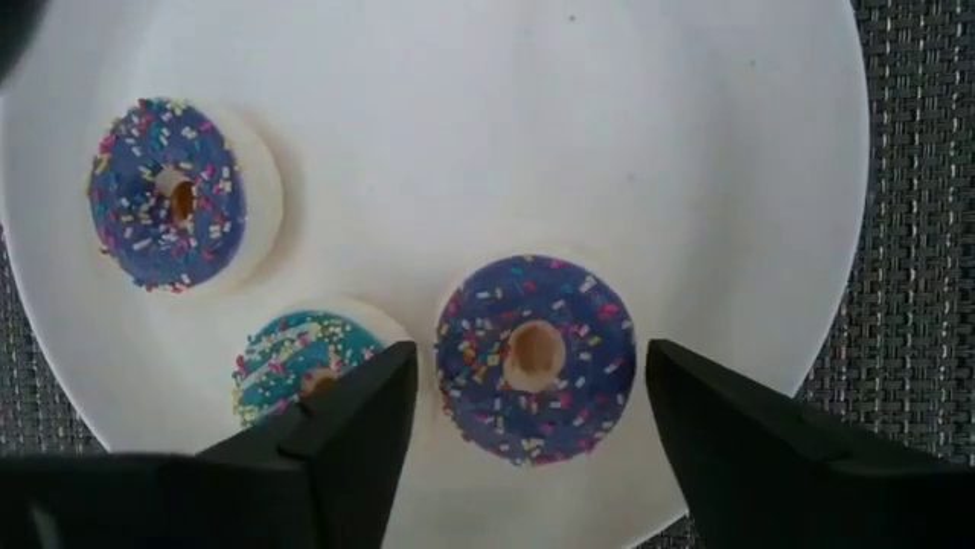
Quick check: width of the blue sprinkled donut at <537, 426>? Measure in meters. 0.043 meters
camera to the white plate at <628, 130> distance pls
Measure in meters. 0.118 meters
